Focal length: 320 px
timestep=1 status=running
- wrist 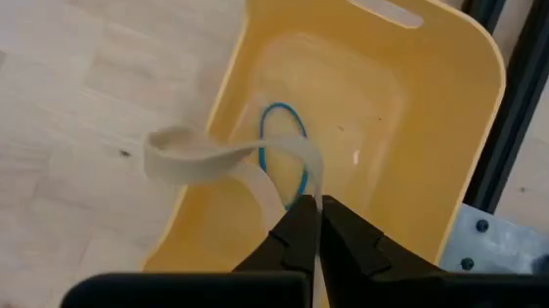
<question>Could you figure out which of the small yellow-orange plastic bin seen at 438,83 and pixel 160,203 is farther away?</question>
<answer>pixel 160,203</answer>
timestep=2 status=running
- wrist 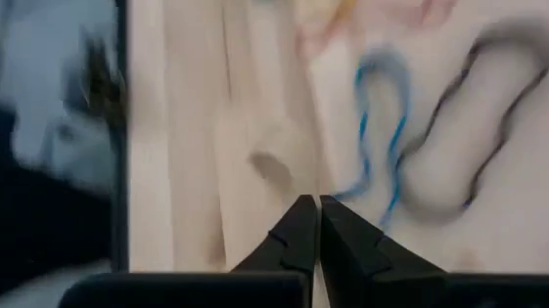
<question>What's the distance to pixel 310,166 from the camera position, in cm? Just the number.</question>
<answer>24.5</answer>
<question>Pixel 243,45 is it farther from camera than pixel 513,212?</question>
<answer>Yes</answer>
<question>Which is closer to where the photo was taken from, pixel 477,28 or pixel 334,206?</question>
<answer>pixel 334,206</answer>
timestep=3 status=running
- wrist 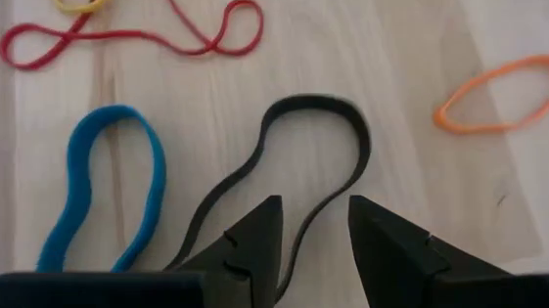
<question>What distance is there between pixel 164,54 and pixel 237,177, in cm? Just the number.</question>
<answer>7.2</answer>
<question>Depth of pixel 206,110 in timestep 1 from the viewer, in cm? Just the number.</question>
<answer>22.2</answer>
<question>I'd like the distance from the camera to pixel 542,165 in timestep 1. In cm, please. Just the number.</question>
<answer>25.1</answer>
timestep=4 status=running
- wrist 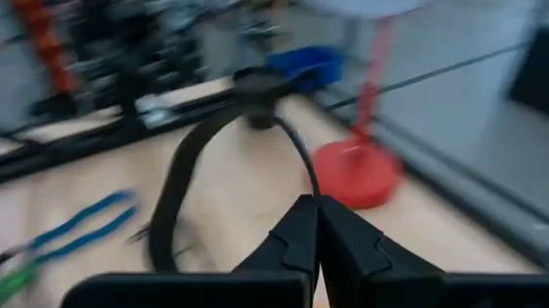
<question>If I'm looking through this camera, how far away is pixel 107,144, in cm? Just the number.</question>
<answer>61.7</answer>
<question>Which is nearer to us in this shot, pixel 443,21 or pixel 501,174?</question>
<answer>pixel 501,174</answer>
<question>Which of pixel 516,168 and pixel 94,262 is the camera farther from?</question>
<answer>pixel 516,168</answer>
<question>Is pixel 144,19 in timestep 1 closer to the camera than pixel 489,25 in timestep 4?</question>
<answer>Yes</answer>
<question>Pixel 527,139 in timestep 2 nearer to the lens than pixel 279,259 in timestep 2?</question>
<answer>No</answer>
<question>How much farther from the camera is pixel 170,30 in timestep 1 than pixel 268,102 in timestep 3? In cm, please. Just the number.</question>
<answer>6.3</answer>
